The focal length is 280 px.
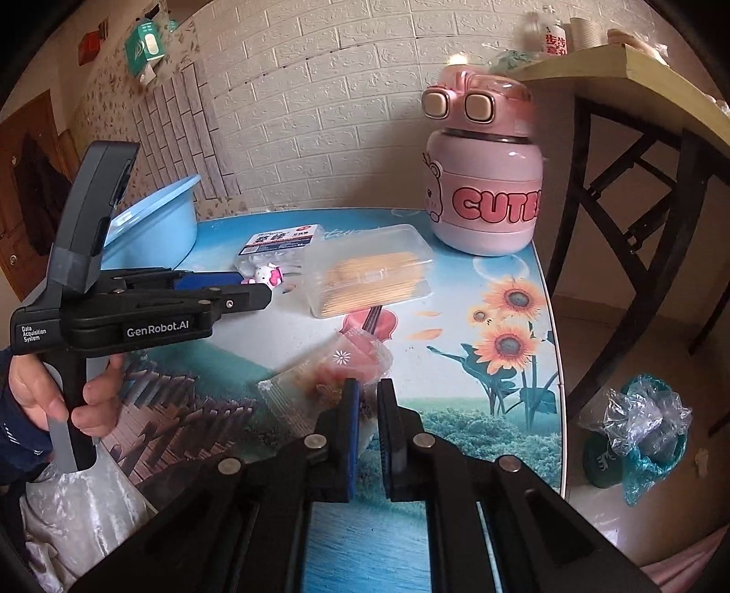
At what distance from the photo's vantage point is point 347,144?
2.235ft

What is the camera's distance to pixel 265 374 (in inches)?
6.42

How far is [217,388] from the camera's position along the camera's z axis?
15.8 cm

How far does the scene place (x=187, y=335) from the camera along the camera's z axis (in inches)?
4.65

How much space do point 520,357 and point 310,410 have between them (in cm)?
12.3

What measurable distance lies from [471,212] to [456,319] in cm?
8.4

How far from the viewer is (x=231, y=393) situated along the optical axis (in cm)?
15.4

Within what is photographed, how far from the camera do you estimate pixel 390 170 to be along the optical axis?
0.705 m

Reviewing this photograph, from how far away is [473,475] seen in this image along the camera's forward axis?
0.213 feet

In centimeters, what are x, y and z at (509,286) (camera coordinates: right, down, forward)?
(10.9, -2.1, 19.2)

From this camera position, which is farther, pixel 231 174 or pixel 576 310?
pixel 231 174

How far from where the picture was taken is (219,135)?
739 mm

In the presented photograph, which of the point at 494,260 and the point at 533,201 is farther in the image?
the point at 494,260

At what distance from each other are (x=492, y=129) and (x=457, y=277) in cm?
11.6

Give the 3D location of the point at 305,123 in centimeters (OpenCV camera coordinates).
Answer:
(-17.5, -55.0, 66.0)

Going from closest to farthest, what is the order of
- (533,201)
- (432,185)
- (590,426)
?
(533,201), (432,185), (590,426)

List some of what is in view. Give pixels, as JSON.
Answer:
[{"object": "clear snack packet", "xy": [320, 379]}, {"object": "wooden side table", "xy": [639, 78]}]

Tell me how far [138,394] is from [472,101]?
12.72 inches
